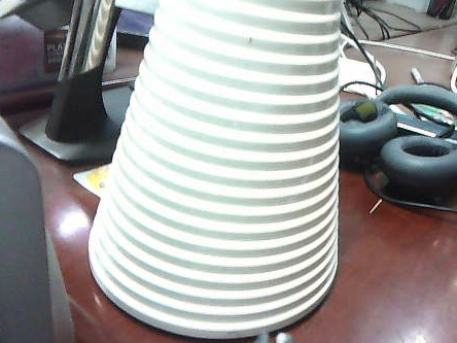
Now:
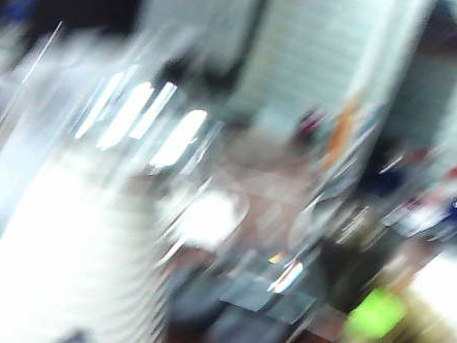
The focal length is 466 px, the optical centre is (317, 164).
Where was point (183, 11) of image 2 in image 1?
out of view
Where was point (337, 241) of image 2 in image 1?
out of view
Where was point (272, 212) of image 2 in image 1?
[426, 65]
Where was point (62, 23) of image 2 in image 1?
out of view
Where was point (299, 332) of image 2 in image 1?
out of view
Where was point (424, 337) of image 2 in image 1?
out of view
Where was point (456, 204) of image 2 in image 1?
out of view
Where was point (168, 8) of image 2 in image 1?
out of view
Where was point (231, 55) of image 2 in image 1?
out of view
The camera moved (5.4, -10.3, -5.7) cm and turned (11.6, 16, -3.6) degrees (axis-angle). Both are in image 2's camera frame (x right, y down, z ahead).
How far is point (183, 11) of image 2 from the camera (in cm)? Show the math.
Match in image 1: out of view, so can't triangulate
Depth by eye ≈ 98.5 cm
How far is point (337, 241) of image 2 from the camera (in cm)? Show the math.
Match in image 1: out of view, so can't triangulate
Depth by eye ≈ 66.1 cm
